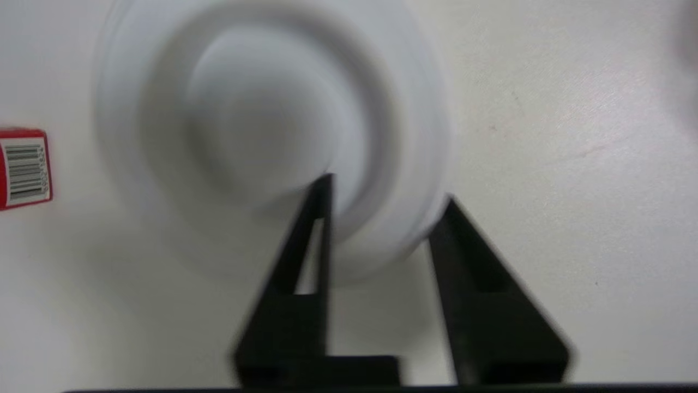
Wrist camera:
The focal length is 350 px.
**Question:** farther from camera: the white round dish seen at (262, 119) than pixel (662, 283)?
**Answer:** yes

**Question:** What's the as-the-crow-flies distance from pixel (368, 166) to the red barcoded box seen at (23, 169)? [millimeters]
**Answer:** 151 millimeters

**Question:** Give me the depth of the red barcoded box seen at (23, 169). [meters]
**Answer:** 0.150 meters

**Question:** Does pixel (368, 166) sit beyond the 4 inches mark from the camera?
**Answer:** yes

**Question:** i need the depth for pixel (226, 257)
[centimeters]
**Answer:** 15.8 centimeters

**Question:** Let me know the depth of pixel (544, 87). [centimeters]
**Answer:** 12.6 centimeters

